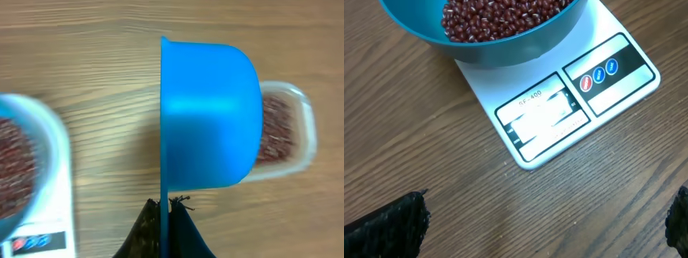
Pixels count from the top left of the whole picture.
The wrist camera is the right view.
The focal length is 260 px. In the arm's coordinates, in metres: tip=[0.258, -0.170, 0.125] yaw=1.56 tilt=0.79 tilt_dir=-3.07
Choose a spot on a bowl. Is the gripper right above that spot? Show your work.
Bowl: at (499, 45)
Where the gripper would land: (563, 206)
Error right in the image ≈ -0.034 m
Error up in the image ≈ 0.093 m
Image right, in the arm's axes = (cos(yaw), sin(yaw)) = (cos(1.56), sin(1.56)) = (0.011, 1.000)
Image up, in the arm's axes = (-sin(yaw), cos(yaw)) = (-1.000, 0.011)
Move = error right * image right + error up * image up = -0.034 * (0.011, 1.000) + 0.093 * (-1.000, 0.011) = (-0.093, -0.033) m
New position = tip + move = (0.258, -0.170) + (-0.093, -0.033) = (0.165, -0.203) m
Length of the move = sqrt((-0.093)^2 + (-0.033)^2) = 0.099 m
Lined up (within 0.02 m)? 0.099 >= 0.02, so no
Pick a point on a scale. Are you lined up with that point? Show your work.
Scale: at (577, 103)
Where the gripper would land: (563, 206)
Error right in the image ≈ 0.013 m
Error up in the image ≈ 0.086 m
Image right, in the arm's axes = (cos(yaw), sin(yaw)) = (cos(1.56), sin(1.56)) = (0.011, 1.000)
Image up, in the arm's axes = (-sin(yaw), cos(yaw)) = (-1.000, 0.011)
Move = error right * image right + error up * image up = 0.013 * (0.011, 1.000) + 0.086 * (-1.000, 0.011) = (-0.086, 0.014) m
New position = tip + move = (0.258, -0.170) + (-0.086, 0.014) = (0.172, -0.156) m
Length of the move = sqrt((-0.086)^2 + 0.014^2) = 0.087 m
Lined up (within 0.02 m)? 0.087 >= 0.02, so no
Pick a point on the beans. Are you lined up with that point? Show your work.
Beans: at (509, 3)
Where the gripper would land: (563, 206)
Error right in the image ≈ -0.044 m
Error up in the image ≈ 0.167 m
Image right, in the arm's axes = (cos(yaw), sin(yaw)) = (cos(1.56), sin(1.56)) = (0.011, 1.000)
Image up, in the arm's axes = (-sin(yaw), cos(yaw)) = (-1.000, 0.011)
Move = error right * image right + error up * image up = -0.044 * (0.011, 1.000) + 0.167 * (-1.000, 0.011) = (-0.167, -0.042) m
New position = tip + move = (0.258, -0.170) + (-0.167, -0.042) = (0.091, -0.212) m
Length of the move = sqrt((-0.167)^2 + (-0.042)^2) = 0.172 m
Lined up (within 0.02 m)? 0.172 >= 0.02, so no
